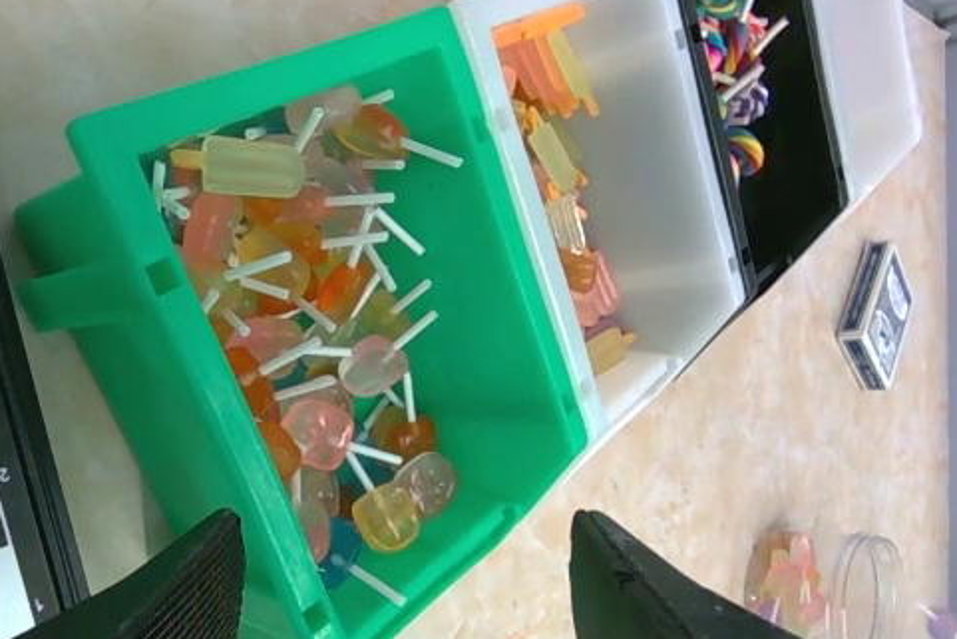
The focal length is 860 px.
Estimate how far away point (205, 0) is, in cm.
27.4
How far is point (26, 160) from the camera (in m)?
0.236
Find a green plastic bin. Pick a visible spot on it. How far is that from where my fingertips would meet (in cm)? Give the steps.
Where the fingertips would meet: at (408, 534), depth ≈ 14.9 cm
Green plastic bin: at (110, 291), depth ≈ 19.3 cm
Forward = object depth − fingertip depth = 19.3 − 14.9 = 4.4 cm
Right of the fingertips ≈ -6.7 cm
Down from the fingertips ≈ -4.9 cm
Straight-line distance = √(forward² + right² + down²) = √(4.4² + (-6.7)² + (-4.9)²) = 9.4 cm
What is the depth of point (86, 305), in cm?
20.5
